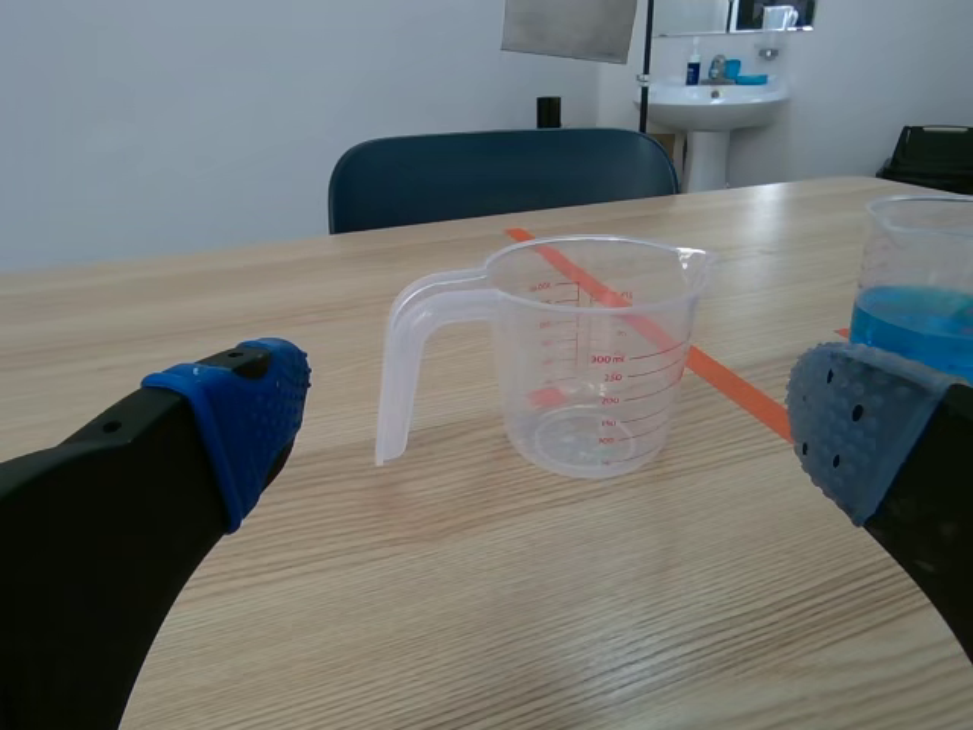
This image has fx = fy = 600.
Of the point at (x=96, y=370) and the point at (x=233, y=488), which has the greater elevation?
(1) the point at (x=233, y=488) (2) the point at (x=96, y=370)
(1)
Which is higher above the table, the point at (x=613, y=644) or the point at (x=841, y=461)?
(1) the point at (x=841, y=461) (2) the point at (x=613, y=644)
(1)
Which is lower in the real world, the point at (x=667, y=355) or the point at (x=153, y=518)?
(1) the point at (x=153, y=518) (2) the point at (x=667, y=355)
(2)
